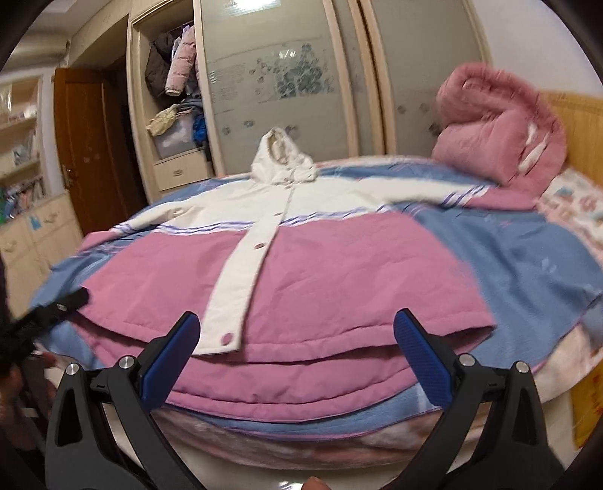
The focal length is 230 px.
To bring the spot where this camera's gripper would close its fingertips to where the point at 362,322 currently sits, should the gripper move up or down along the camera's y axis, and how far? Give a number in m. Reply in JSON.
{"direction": "down", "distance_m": 0.030}

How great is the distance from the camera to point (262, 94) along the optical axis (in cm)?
106.3

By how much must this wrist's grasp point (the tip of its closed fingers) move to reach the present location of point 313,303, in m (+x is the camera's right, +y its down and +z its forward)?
(0.014, 0.021, 0.095)

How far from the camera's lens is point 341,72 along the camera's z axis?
96.4 centimetres

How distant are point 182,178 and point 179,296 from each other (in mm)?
1387

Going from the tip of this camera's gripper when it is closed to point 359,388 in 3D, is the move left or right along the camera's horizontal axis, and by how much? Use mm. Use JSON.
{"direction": "right", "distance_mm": 52}

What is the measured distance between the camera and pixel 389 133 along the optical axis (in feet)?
3.633

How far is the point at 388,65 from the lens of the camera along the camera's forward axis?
910mm

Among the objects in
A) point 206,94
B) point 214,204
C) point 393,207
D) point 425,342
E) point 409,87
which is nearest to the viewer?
point 425,342

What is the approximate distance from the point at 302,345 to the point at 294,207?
1.164 feet

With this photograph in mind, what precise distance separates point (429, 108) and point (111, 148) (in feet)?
8.858

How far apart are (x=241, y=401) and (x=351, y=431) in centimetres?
10.2

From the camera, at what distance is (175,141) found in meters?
1.275

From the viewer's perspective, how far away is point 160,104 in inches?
48.96

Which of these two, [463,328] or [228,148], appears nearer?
[463,328]

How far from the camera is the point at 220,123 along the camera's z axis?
45.31 inches

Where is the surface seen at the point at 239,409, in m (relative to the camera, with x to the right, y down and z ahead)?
(-0.053, 0.148, 0.167)

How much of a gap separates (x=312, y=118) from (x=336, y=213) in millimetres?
929

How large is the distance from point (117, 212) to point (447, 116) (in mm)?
2684

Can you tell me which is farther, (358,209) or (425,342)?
(358,209)

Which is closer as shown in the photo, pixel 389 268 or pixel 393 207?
pixel 389 268

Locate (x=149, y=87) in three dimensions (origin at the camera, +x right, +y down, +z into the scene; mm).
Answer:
(-1073, -1141, 1118)

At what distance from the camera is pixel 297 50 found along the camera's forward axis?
0.923 metres

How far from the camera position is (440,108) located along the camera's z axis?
2.630 ft

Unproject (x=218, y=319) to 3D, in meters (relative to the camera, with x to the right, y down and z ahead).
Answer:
(-0.084, 0.077, 0.226)

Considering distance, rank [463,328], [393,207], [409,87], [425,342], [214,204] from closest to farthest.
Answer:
[425,342] < [463,328] < [393,207] < [214,204] < [409,87]

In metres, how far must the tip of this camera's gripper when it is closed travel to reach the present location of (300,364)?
0.092
